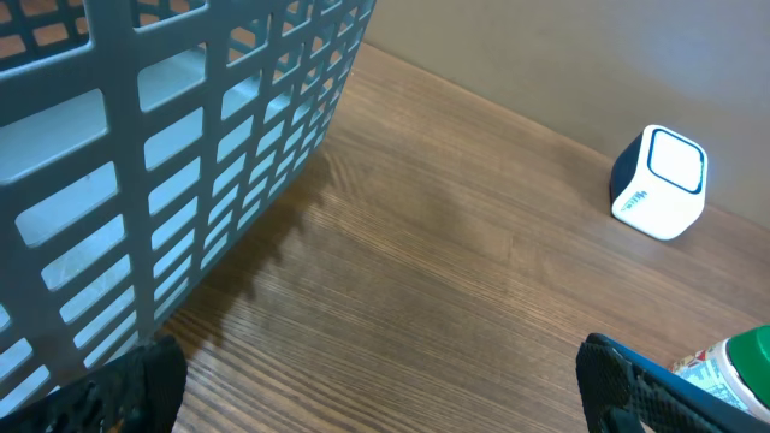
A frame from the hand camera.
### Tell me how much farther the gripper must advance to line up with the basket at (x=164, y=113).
Roughly 43 mm.

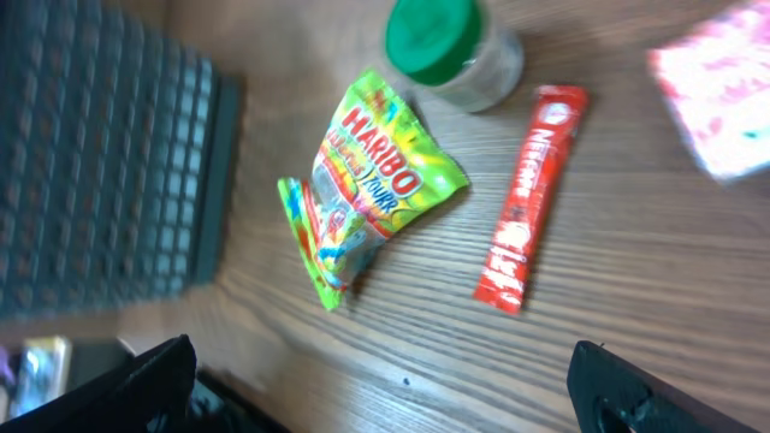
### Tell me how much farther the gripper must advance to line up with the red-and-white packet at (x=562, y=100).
Roughly 194 mm.

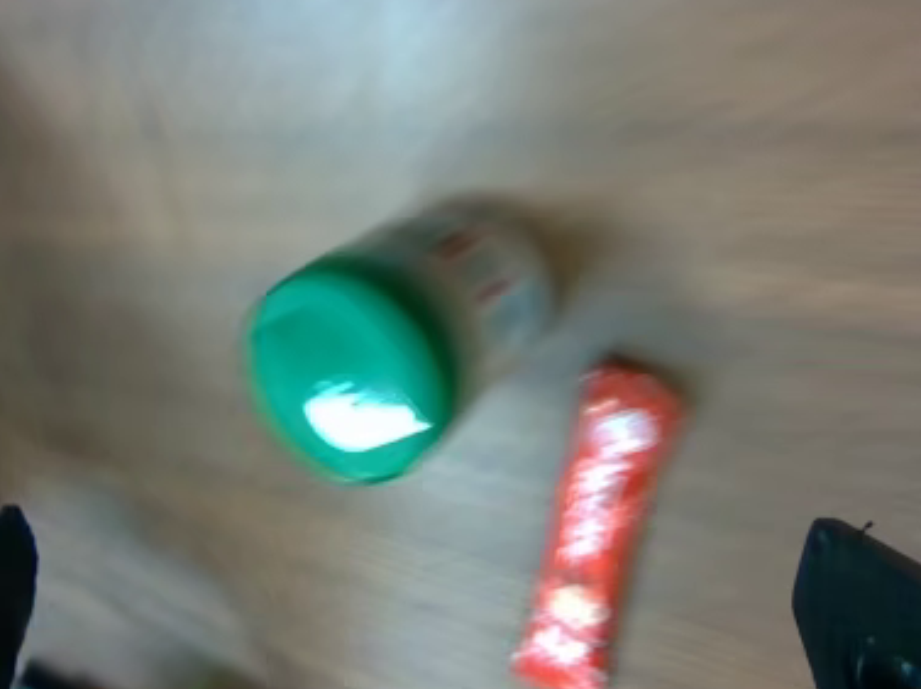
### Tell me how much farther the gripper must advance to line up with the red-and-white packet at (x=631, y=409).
Roughly 149 mm.

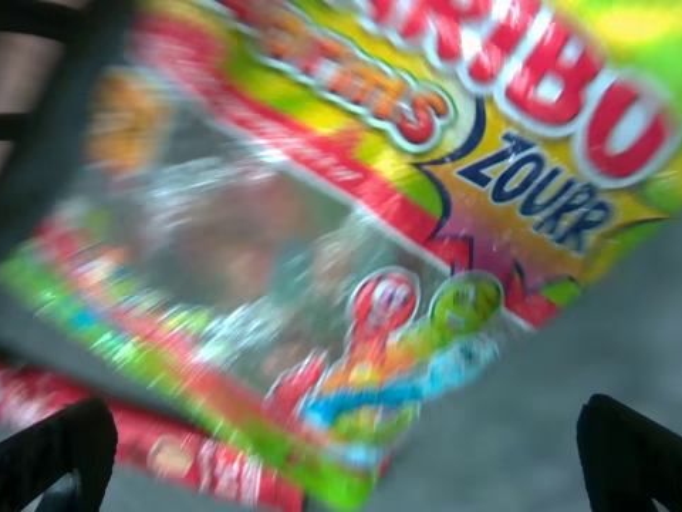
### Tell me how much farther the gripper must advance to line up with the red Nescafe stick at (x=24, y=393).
Roughly 74 mm.

